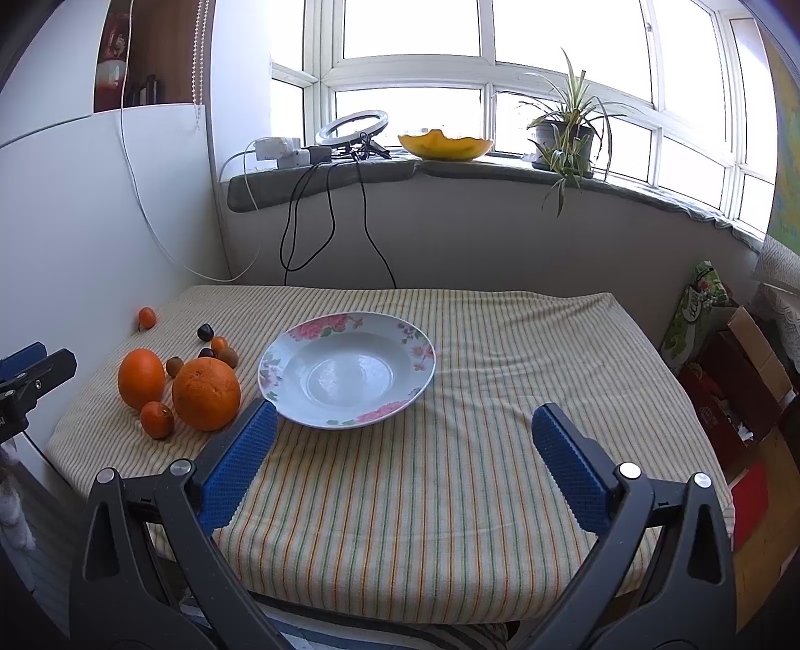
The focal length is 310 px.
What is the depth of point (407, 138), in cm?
52.4
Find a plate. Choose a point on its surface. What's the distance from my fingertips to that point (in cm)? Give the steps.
Where the fingertips would meet: at (404, 400), depth ≈ 12.9 cm
Plate: at (419, 350), depth ≈ 31.9 cm
Ahead = object depth - fingertip depth = 31.9 - 12.9 = 19.0 cm
Right of the fingertips ≈ 1.7 cm
Down from the fingertips ≈ 0.0 cm
Distance = √(ahead² + right² + down²) = √(19.0² + 1.7² + 0.0²) = 19.1 cm
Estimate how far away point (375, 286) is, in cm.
65.4
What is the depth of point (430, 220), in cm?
56.9
